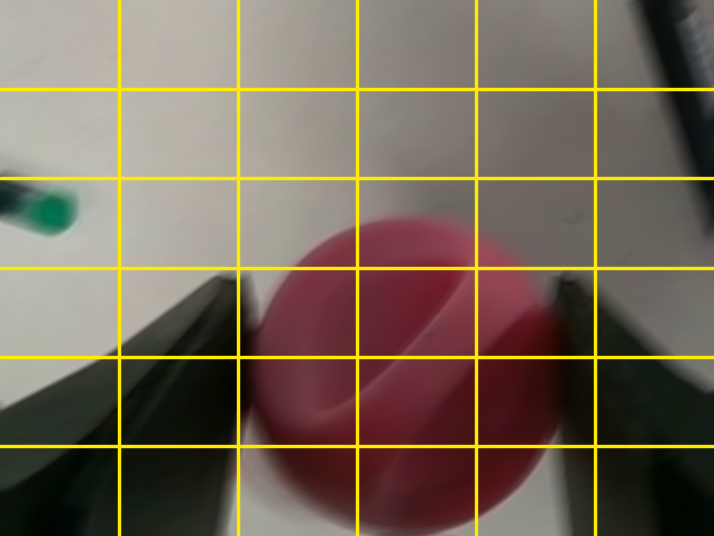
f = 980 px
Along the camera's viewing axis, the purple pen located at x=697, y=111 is 18 centimeters out.
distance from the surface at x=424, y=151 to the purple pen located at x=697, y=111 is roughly 6 centimeters
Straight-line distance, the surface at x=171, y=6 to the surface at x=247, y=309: 10 centimeters.
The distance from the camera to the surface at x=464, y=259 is 13 centimeters.
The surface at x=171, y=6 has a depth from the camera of 22 centimeters.
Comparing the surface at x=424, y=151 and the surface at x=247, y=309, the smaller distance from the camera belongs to the surface at x=247, y=309.
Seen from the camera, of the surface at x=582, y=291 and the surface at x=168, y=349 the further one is the surface at x=582, y=291.
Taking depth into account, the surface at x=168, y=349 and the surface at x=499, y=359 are 4 centimeters apart.
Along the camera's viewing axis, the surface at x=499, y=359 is 12 centimeters out.
